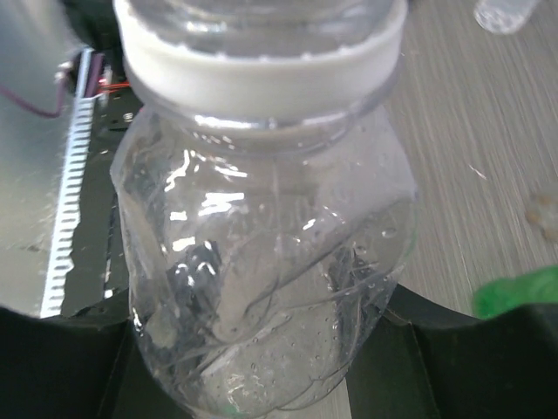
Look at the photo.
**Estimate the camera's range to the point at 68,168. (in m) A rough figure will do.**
0.42 meters

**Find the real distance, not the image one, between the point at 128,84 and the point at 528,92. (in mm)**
521 millimeters

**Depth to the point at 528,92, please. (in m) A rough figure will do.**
0.43 meters

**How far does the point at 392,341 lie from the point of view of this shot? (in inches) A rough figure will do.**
3 inches

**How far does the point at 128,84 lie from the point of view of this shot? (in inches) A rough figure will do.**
18 inches

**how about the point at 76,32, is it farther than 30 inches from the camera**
No

